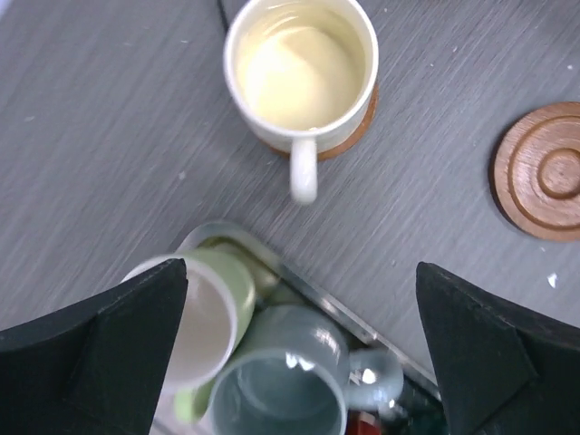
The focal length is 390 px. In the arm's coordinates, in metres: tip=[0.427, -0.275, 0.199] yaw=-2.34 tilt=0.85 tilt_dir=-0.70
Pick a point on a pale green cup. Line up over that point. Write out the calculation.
Pale green cup: pixel (219, 305)
Spot straight below the gripper: (320, 235)
Error right in the image ~ -0.056 m
Error up in the image ~ -0.037 m
Image right, in the arm's axes = (cos(yaw), sin(yaw)) = (cos(-2.34), sin(-2.34)) = (-0.696, -0.718)
Image up, in the arm's axes = (-sin(yaw), cos(yaw)) = (0.718, -0.696)
Move = error right * image right + error up * image up = -0.056 * (-0.696, -0.718) + (-0.037) * (0.718, -0.696) = (0.012, 0.066) m
New position = tip + move = (0.427, -0.275) + (0.012, 0.066) = (0.439, -0.209) m
Distance to move = sqrt(0.012**2 + 0.066**2) = 0.067 m
Lined up before the move (within 0.02 m)? 0.067 >= 0.02, so no
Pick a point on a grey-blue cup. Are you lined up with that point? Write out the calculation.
Grey-blue cup: pixel (285, 391)
Spot straight below the gripper: (320, 235)
Error right in the image ~ -0.026 m
Error up in the image ~ -0.121 m
Image right, in the arm's axes = (cos(yaw), sin(yaw)) = (cos(-2.34), sin(-2.34)) = (-0.696, -0.718)
Image up, in the arm's axes = (-sin(yaw), cos(yaw)) = (0.718, -0.696)
Move = error right * image right + error up * image up = -0.026 * (-0.696, -0.718) + (-0.121) * (0.718, -0.696) = (-0.069, 0.103) m
New position = tip + move = (0.427, -0.275) + (-0.069, 0.103) = (0.358, -0.172) m
Distance to move = sqrt((-0.069)**2 + 0.103**2) = 0.124 m
Lined up (within 0.02 m)? 0.124 >= 0.02, so no
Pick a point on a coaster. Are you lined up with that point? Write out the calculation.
Coaster: pixel (566, 165)
Spot straight below the gripper: (320, 235)
Error right in the image ~ 0.197 m
Error up in the image ~ 0.056 m
Image right, in the arm's axes = (cos(yaw), sin(yaw)) = (cos(-2.34), sin(-2.34)) = (-0.696, -0.718)
Image up, in the arm's axes = (-sin(yaw), cos(yaw)) = (0.718, -0.696)
Move = error right * image right + error up * image up = 0.197 * (-0.696, -0.718) + 0.056 * (0.718, -0.696) = (-0.097, -0.180) m
New position = tip + move = (0.427, -0.275) + (-0.097, -0.180) = (0.330, -0.455) m
Distance to move = sqrt((-0.097)**2 + (-0.180)**2) = 0.204 m
Lined up (within 0.02 m)? 0.204 >= 0.02, so no
